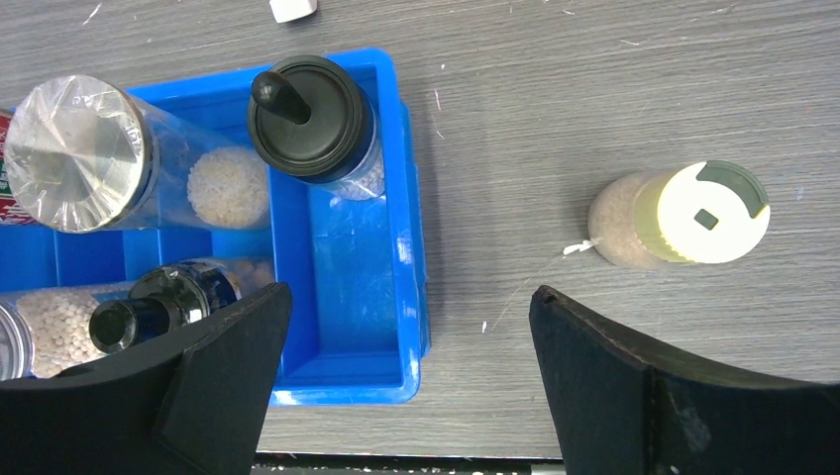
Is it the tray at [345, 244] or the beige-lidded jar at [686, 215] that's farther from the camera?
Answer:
The tray
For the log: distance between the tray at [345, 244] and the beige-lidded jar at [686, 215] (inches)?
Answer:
Approximately 8.7 in
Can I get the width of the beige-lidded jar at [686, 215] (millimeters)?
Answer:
Approximately 43 mm
